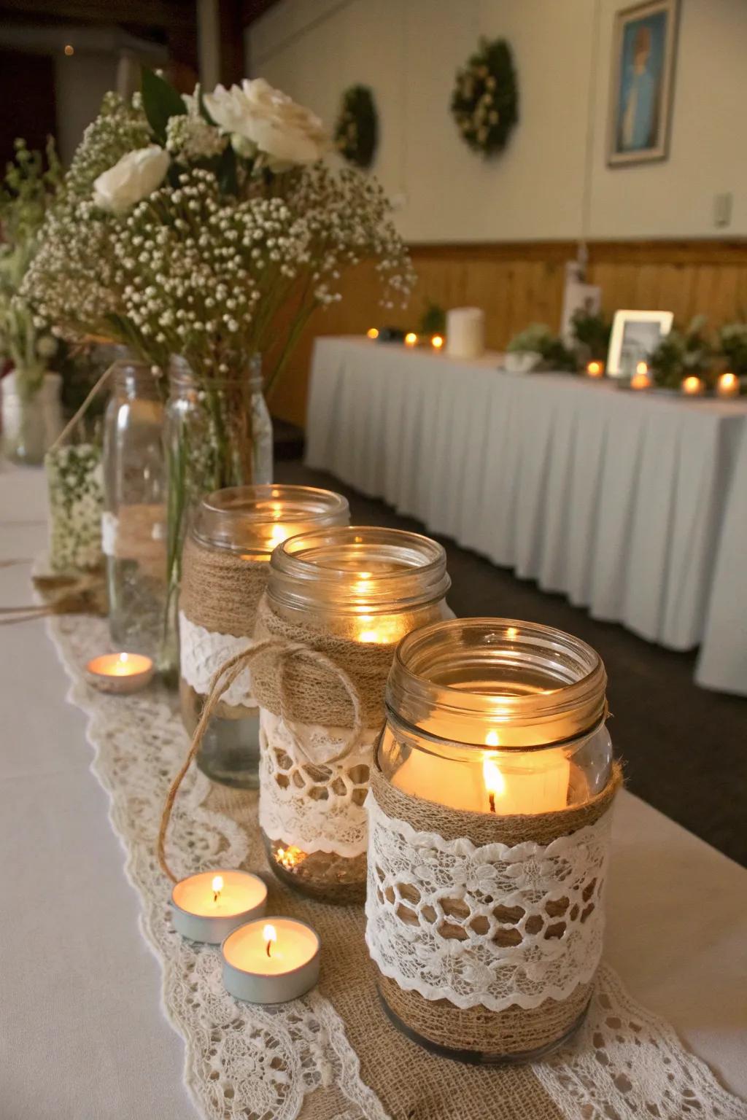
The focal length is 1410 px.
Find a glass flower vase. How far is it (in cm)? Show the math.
Location: (207, 459)
Opposite edges: (163, 670), (252, 356)
Apparent span = √((252 - 163)² + (670 - 356)²) = 326 px
Real span ≈ 16.8 cm
Depth = focal length × real span / apparent span = 1410 × 16.8 / 326 = 72.7 cm
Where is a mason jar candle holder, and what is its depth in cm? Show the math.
Location: (491, 837)
Opposite edges: (481, 1062), (497, 622)
Apparent span = √((497 - 481)² + (1062 - 622)²) = 440 px
Real span ≈ 15.2 cm
Depth = focal length × real span / apparent span = 1410 × 15.2 / 440 = 48.7 cm
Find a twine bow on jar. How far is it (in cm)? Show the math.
Location: (227, 680)
Opposite edges: (158, 833), (326, 655)
Apparent span = √((326 - 158)² + (833 - 655)²) = 245 px
Real span ≈ 9.3 cm
Depth = focal length × real span / apparent span = 1410 × 9.3 / 245 = 53.5 cm
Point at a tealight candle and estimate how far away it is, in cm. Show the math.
Location: (271, 960)
Opposite edges: (223, 973), (320, 948)
Apparent span = √((320 - 223)² + (973 - 948)²) = 100 px
Real span ≈ 3.8 cm
Depth = focal length × real span / apparent span = 1410 × 3.8 / 100 = 53.6 cm
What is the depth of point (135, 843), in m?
0.615
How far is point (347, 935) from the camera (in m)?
0.560
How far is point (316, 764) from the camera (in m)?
0.537
